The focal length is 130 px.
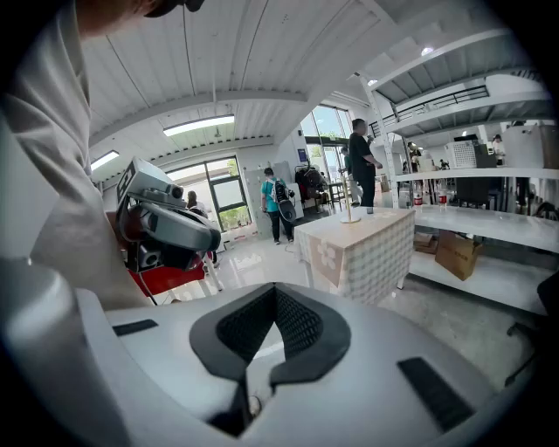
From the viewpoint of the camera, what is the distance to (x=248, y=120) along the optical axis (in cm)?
259.1

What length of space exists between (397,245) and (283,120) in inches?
137.52

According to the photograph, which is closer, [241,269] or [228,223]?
[241,269]

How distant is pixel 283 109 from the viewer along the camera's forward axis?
2445mm

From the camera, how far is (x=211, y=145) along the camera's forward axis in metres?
3.239

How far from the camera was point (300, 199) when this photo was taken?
3850 millimetres

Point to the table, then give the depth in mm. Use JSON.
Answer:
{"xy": [358, 243], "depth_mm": 589}

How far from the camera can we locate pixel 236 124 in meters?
2.638

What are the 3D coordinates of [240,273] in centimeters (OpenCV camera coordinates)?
(-61.5, 88.2, 208.8)

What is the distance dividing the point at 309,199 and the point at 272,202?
5.998 feet

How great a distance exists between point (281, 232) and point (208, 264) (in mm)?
2168

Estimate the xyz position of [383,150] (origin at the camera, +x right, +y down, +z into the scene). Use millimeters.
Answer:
(5270, -3521, 5125)

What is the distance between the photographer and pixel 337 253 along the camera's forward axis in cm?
61.7

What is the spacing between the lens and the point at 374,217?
853mm

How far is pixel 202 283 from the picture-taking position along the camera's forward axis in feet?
6.286

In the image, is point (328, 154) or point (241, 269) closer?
point (241, 269)

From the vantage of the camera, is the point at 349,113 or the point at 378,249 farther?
the point at 349,113

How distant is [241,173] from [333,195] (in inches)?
125.07
